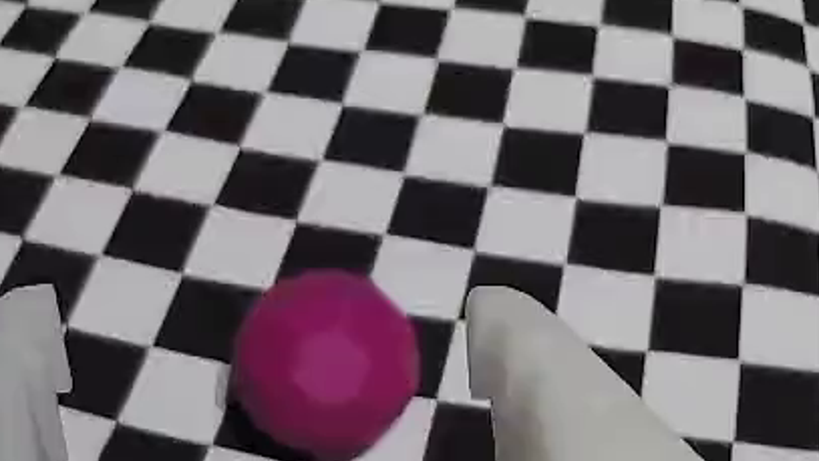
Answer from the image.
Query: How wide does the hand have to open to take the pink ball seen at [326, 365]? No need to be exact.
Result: 3 cm wide.
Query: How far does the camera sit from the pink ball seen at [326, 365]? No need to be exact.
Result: Its depth is about 18 cm.
